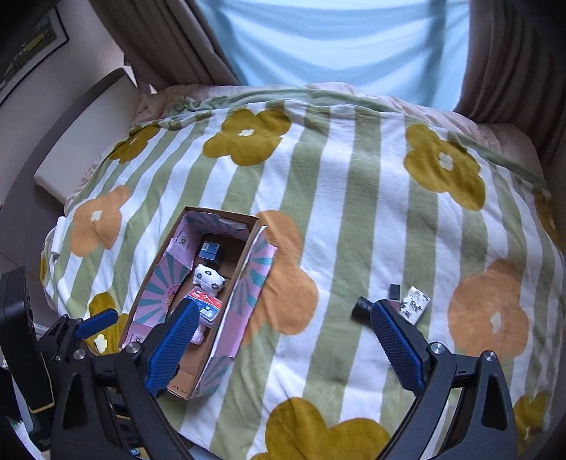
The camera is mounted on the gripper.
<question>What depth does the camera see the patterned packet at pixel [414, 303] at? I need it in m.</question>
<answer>0.328 m.</answer>
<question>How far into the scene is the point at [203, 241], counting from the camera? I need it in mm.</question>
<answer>461 mm.</answer>
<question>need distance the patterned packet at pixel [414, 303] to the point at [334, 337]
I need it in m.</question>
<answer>0.158 m.</answer>
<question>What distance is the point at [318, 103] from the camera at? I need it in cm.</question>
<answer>56.2 cm.</answer>
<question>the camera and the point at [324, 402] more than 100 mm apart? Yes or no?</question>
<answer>Yes.</answer>
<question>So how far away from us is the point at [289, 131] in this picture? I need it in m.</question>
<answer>0.559 m.</answer>
